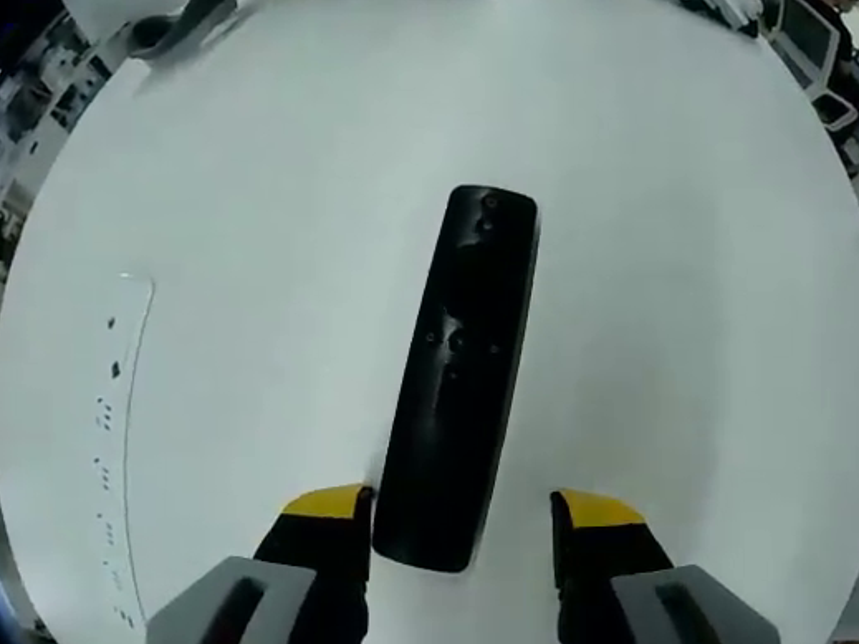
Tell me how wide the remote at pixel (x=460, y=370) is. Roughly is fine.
39 millimeters
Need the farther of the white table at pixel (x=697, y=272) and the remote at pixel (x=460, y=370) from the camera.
the white table
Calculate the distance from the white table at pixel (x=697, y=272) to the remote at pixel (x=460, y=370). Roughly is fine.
124 millimeters
